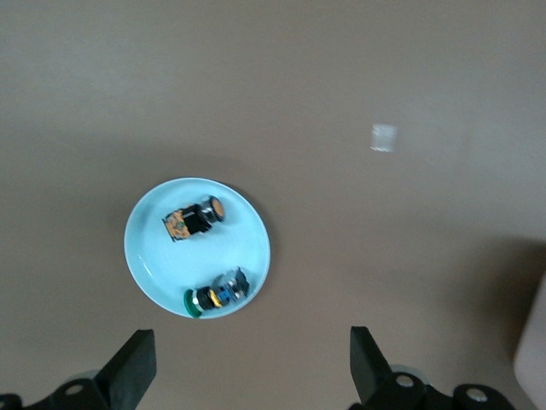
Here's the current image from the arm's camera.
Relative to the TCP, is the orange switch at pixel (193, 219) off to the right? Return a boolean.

false

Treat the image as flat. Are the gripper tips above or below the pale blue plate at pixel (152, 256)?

below

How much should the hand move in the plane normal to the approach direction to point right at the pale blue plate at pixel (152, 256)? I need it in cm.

15.3 centimetres to the left; 2.5 centimetres down

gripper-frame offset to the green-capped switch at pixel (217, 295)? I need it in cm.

6.2 centimetres to the left; 6.5 centimetres down; 23.6 centimetres forward

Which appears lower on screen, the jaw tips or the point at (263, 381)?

the point at (263, 381)

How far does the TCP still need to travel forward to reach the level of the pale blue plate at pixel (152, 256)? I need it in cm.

27.0 centimetres

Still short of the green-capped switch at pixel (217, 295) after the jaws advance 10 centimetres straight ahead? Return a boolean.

true

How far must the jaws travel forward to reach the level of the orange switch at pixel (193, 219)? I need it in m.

0.231 metres

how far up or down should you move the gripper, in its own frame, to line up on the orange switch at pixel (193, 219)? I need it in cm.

3.0 centimetres up

